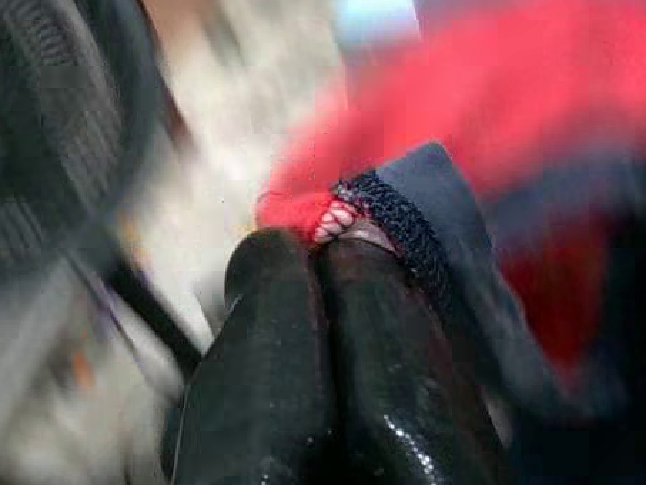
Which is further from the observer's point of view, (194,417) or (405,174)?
(405,174)

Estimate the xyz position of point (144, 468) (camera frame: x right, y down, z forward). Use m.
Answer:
(-0.261, 0.331, 0.832)

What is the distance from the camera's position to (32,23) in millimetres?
311

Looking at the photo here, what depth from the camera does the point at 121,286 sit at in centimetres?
58.5

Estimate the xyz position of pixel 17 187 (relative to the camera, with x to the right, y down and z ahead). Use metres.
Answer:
(-0.194, -0.035, 0.349)

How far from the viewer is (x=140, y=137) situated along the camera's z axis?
0.36 metres

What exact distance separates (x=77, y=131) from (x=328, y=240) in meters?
0.31

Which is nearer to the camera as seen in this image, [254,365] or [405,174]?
[254,365]

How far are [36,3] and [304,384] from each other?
330 millimetres

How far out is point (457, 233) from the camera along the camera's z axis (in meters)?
0.09

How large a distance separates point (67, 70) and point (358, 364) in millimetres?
331

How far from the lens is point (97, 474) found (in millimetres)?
842

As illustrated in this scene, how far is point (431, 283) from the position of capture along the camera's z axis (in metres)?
0.09

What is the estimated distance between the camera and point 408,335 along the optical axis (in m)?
0.06

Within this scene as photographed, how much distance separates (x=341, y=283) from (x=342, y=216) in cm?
1.4

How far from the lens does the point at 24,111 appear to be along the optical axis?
333mm

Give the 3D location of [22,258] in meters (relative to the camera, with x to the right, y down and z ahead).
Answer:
(-0.195, 0.011, 0.358)

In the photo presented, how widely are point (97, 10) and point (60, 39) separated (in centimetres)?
2.8

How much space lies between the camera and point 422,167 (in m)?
0.09

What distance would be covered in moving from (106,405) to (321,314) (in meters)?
0.93
